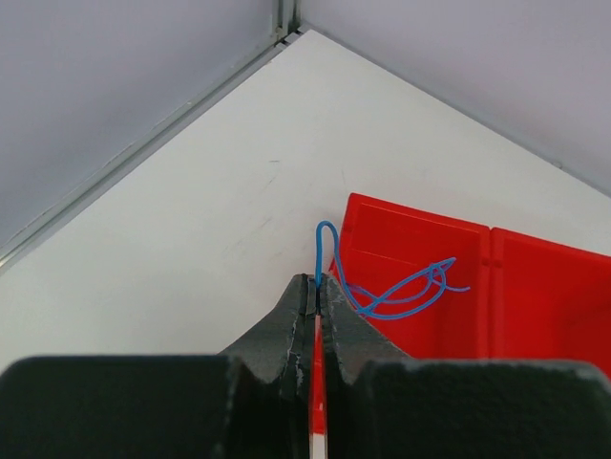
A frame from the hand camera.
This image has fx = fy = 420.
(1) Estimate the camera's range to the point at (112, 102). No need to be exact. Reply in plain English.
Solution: I'd estimate 45 centimeters.
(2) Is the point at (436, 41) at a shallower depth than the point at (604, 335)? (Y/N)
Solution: N
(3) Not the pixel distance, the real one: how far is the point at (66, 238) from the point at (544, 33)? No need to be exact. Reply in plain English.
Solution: ~52 centimeters
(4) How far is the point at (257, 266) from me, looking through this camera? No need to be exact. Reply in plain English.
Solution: 40 centimeters or so.
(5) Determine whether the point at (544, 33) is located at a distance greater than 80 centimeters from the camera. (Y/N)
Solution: N
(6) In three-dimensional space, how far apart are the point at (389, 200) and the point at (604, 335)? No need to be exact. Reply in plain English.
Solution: Looks like 23 centimeters.
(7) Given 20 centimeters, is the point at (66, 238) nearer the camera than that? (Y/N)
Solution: N
